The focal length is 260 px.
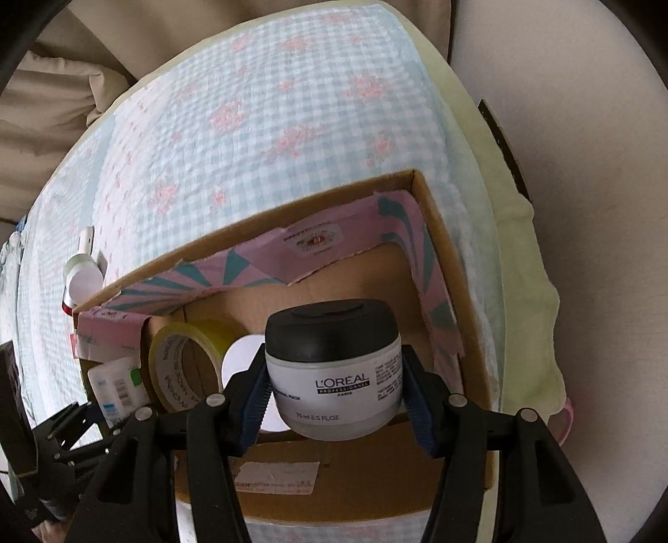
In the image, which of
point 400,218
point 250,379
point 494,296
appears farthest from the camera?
point 494,296

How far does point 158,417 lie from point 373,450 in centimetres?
14.0

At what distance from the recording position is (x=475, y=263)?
0.179 meters

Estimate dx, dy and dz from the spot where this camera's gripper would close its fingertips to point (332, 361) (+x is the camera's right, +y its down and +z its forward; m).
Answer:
(-0.002, -0.012, -0.050)

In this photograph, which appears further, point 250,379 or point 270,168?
point 270,168

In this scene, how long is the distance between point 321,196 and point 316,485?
6.56 inches

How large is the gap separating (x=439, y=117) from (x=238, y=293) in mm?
247

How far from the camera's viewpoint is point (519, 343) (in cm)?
18.2

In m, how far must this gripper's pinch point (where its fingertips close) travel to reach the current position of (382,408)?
0.047

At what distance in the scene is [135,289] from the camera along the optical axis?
14.4 cm

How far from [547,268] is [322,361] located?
43.9 centimetres

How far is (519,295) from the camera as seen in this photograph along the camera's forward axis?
18.8cm

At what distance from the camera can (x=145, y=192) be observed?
0.257m

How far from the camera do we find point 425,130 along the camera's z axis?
0.637 ft

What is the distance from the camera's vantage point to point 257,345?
0.501ft

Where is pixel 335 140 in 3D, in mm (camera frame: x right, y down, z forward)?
(1, -132, 211)

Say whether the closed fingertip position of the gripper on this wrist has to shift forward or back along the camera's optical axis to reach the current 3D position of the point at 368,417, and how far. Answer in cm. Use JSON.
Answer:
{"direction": "back", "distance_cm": 4.6}

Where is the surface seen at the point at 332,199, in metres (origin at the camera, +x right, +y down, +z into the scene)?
(-0.001, -0.038, 0.111)

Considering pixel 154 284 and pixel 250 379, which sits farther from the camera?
pixel 154 284

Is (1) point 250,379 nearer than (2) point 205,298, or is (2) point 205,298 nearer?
(1) point 250,379

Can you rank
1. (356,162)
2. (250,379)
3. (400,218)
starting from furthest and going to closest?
1. (356,162)
2. (400,218)
3. (250,379)

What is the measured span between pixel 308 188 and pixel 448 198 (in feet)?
0.389

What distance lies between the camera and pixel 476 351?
3.66 inches

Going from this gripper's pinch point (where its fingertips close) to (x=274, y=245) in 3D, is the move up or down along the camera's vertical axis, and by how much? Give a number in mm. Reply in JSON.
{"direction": "up", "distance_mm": 57}

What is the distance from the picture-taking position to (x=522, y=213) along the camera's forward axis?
203 mm

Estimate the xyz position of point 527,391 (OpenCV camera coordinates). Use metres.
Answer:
(0.178, 0.099, 0.172)

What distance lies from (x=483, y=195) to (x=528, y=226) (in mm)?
71
